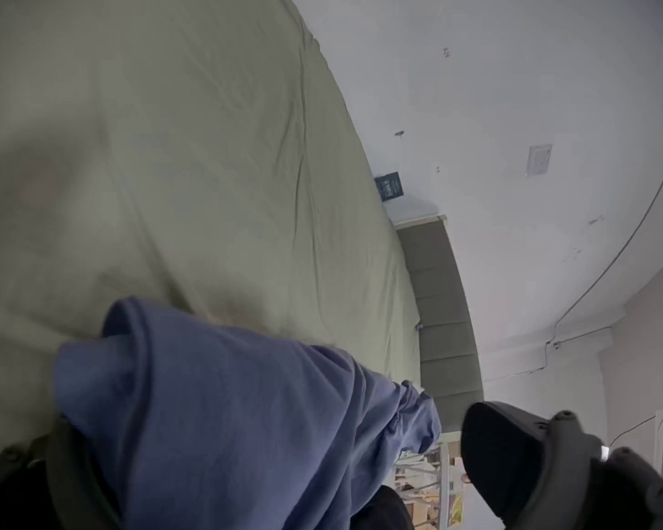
The real-world distance between point (502, 264) and point (427, 339) is approximately 54.8 inches.
The camera is separated from point (427, 339) by 43.9 inches.
The Euclidean distance from point (346, 111) to point (491, 311) measures 113.1 inches.
Measured from the camera, point (490, 428) is 2.4 inches away.
The camera is separated from point (502, 264) by 77.2 inches.
